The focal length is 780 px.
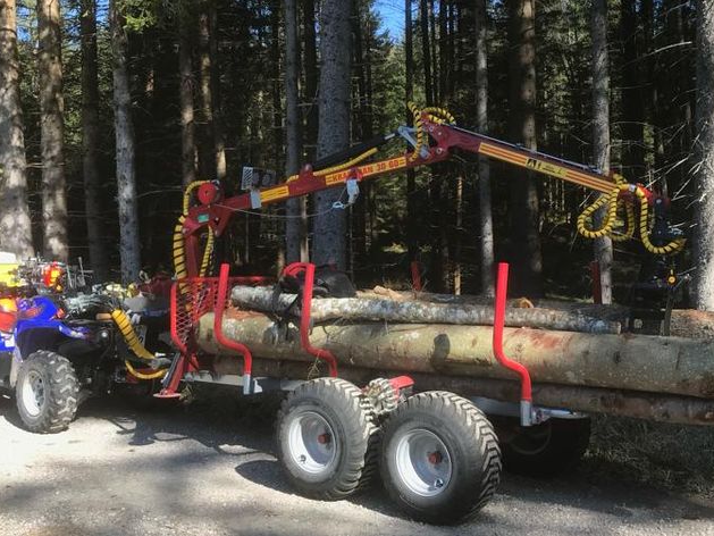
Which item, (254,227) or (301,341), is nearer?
(301,341)

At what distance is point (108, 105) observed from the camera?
89.4ft

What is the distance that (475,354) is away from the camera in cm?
565

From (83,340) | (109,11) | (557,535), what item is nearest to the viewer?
(557,535)

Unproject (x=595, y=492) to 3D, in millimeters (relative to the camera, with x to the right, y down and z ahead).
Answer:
(1924, 1803, 6263)

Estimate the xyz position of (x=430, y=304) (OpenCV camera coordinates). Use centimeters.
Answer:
(59, 29, 621)

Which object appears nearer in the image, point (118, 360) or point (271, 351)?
point (271, 351)

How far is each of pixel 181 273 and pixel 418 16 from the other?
22960 millimetres

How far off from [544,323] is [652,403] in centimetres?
103

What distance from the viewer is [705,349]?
15.9 ft

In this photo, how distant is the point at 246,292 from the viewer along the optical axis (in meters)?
7.33

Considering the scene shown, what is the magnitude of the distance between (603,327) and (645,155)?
79.1 ft

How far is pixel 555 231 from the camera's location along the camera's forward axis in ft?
97.0

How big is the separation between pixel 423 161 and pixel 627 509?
313cm

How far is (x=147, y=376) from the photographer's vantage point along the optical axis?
8.30 meters

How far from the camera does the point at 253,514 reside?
5703mm

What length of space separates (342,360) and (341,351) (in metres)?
0.08

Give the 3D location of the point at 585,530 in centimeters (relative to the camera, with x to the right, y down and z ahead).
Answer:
(156, 179, 531)

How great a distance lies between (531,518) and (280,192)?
3643mm

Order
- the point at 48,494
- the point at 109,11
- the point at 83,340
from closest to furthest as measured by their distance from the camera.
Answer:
1. the point at 48,494
2. the point at 83,340
3. the point at 109,11

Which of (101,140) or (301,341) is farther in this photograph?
(101,140)

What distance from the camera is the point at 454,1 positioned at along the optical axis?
23137 mm

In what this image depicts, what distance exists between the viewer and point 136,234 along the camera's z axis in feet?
53.6
